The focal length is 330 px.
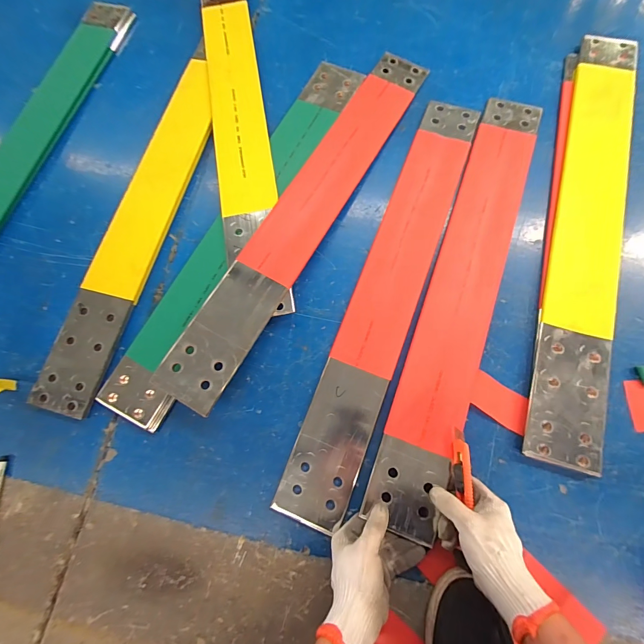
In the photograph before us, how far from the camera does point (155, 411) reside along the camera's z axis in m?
0.480

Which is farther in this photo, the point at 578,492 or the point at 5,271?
the point at 5,271

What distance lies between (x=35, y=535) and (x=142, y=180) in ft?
1.918

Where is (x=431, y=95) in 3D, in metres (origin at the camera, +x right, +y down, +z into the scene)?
(0.211, -0.438, 0.631)

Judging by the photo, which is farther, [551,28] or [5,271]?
[551,28]

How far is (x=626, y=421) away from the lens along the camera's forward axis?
1.495ft

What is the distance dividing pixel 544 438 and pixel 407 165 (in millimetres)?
484

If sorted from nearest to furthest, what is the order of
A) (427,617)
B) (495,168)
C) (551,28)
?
1. (427,617)
2. (495,168)
3. (551,28)

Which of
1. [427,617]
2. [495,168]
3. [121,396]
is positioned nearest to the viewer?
[427,617]

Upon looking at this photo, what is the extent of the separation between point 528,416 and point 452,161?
0.436m

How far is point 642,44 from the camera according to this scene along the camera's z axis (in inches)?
24.76

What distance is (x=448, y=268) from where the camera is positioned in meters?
0.518

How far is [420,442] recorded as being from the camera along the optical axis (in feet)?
1.459

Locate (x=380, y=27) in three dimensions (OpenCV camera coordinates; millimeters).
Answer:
(125, -630, 700)

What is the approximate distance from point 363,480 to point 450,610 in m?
0.169

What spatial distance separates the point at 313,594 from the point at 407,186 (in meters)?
0.629

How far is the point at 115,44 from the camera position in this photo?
72.4 centimetres

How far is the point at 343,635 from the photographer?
1.070 ft

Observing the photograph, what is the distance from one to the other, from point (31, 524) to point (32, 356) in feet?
0.822

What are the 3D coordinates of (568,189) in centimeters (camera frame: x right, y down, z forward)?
(40.4, -21.8, 53.6)

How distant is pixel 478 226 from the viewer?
1.747 feet

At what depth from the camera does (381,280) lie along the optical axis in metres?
0.524

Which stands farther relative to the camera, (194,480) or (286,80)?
(286,80)
